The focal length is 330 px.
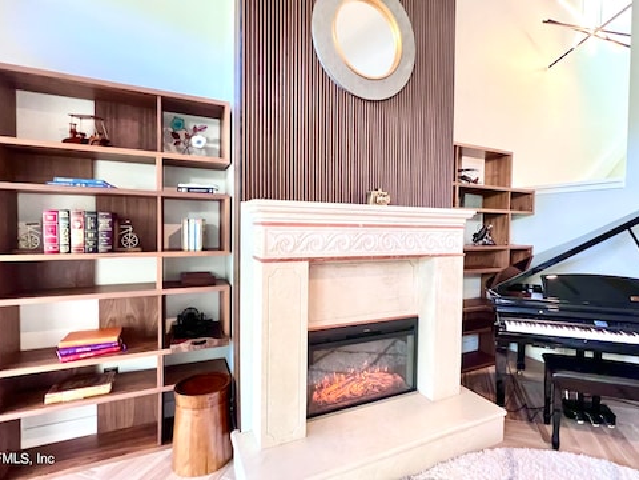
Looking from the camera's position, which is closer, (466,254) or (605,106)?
(466,254)

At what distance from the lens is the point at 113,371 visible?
2.20m

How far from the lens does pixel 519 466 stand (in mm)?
1696

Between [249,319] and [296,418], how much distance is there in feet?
1.86

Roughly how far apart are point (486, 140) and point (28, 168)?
3602mm

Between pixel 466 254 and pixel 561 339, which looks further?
pixel 466 254

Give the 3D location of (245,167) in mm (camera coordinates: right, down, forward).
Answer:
(-379, -388, 1829)

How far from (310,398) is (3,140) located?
200 centimetres

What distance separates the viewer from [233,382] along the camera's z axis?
6.96 ft

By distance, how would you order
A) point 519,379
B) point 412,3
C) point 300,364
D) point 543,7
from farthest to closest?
point 543,7
point 519,379
point 412,3
point 300,364

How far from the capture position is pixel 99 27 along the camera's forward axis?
84.4 inches

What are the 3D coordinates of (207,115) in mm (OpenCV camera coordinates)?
(-724, -825, 2301)

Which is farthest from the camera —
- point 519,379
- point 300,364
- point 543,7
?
point 543,7

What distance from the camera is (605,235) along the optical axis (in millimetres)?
1985

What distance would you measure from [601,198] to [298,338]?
2.88 metres

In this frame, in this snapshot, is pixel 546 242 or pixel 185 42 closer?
pixel 185 42

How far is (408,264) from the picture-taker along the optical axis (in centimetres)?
217

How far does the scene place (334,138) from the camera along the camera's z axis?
6.62ft

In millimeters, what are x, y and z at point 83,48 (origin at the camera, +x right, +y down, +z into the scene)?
(-1358, -1118, 2118)

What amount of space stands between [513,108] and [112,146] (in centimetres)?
366

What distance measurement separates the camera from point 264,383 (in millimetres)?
1696

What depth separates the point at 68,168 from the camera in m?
2.10

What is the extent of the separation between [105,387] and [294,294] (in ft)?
3.95
